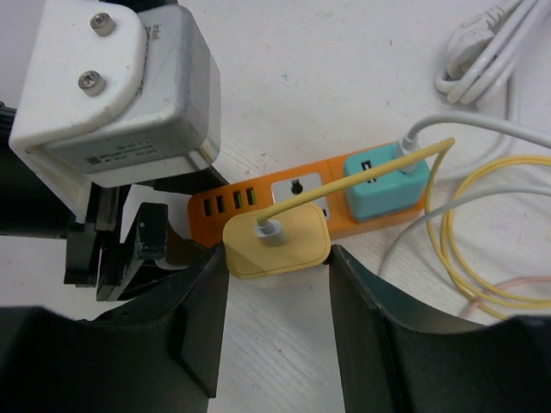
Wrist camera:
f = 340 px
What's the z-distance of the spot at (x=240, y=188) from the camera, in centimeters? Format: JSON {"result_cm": 23.4}
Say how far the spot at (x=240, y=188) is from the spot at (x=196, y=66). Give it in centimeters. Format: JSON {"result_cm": 14.4}
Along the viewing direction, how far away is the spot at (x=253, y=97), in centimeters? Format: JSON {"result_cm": 28.2}
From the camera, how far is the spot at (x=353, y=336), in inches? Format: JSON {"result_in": 3.8}
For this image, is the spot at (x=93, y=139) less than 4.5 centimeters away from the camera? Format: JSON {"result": false}
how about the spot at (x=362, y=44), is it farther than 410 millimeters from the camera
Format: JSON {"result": false}
